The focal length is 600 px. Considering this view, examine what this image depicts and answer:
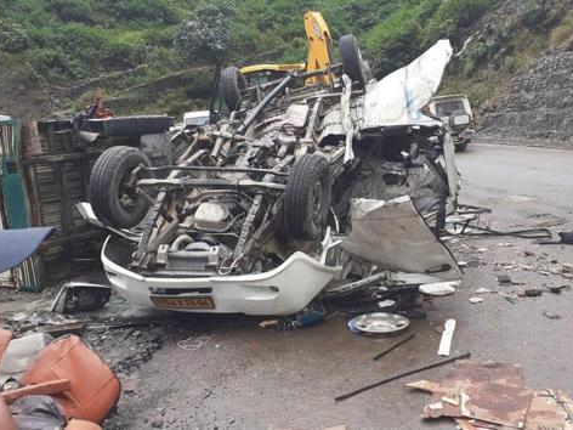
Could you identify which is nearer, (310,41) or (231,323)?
(231,323)

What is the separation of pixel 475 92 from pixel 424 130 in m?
20.9

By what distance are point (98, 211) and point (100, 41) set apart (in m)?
32.6

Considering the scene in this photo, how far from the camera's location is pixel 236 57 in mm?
36291

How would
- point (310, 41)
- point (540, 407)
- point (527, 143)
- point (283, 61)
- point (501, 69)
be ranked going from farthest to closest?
point (283, 61), point (501, 69), point (527, 143), point (310, 41), point (540, 407)

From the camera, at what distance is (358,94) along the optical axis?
7.33m

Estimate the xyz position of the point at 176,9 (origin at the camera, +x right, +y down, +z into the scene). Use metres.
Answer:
(-7.56, -14.19, 42.12)

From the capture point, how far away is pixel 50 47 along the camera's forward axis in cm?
3360

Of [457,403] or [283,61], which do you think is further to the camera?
[283,61]

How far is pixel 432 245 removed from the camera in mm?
4810

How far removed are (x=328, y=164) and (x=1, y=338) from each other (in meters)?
2.92

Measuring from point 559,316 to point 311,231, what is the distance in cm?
211

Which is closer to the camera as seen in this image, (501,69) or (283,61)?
(501,69)

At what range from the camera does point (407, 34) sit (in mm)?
31362

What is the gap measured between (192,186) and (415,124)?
237 centimetres

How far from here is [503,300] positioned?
17.2ft

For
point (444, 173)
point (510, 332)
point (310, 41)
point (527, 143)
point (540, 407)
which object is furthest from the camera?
point (527, 143)

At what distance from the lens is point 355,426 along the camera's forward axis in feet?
11.0

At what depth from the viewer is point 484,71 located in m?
26.8

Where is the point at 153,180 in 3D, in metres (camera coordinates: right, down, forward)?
(-1.19, -0.31, 5.50)

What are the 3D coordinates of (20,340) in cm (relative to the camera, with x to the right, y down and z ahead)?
(-172, 81, 399)

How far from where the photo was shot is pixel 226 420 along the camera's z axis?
11.8 ft

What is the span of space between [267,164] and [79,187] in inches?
99.8
